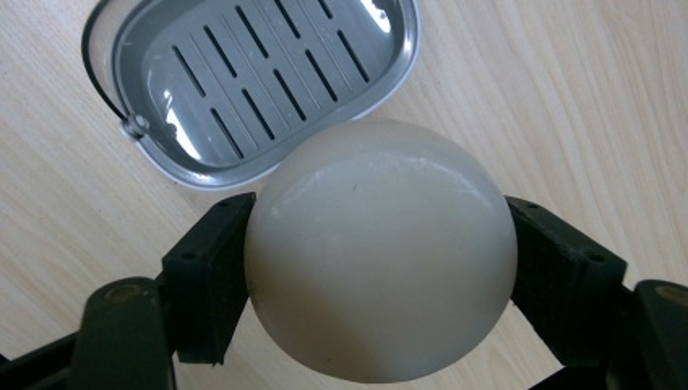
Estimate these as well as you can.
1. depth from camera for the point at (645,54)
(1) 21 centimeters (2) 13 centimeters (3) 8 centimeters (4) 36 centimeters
1
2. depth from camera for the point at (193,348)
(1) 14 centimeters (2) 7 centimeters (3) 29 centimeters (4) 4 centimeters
2
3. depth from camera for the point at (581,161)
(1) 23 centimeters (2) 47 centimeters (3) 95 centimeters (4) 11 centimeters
1
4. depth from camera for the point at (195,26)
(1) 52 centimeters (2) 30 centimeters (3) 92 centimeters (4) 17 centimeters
4
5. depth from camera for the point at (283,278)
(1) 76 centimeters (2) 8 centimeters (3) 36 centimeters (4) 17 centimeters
2
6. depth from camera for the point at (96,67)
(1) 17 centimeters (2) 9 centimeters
1
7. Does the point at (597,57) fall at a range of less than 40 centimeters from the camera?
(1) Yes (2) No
1
